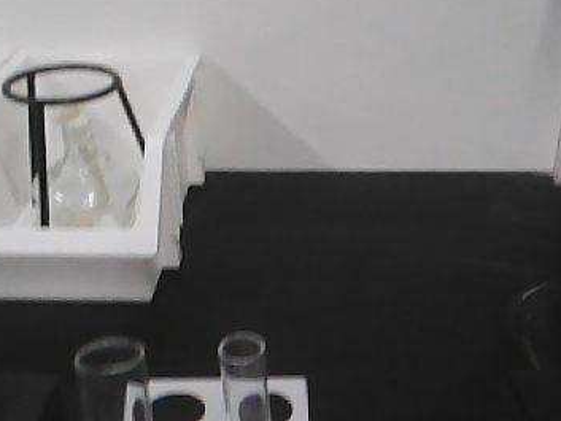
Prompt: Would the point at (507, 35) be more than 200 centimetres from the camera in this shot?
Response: No.

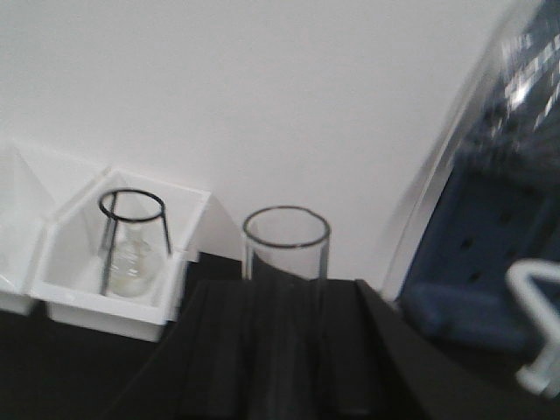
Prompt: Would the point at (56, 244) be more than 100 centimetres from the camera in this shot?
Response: No.

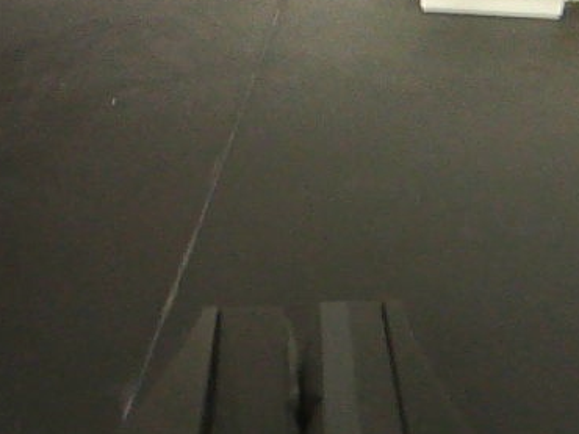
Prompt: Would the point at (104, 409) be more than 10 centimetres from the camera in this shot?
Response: Yes.

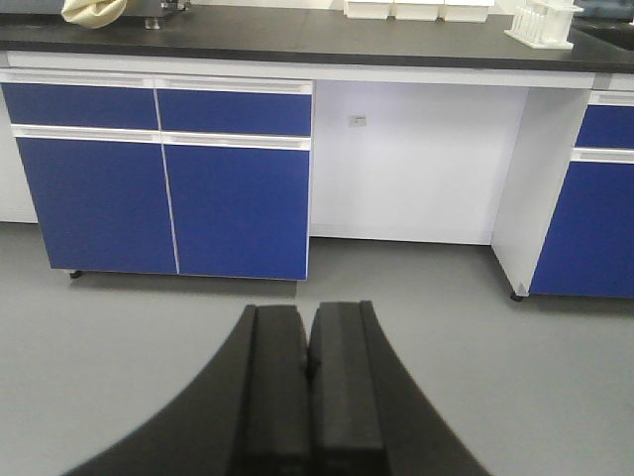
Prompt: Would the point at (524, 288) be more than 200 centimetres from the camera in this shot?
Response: No.

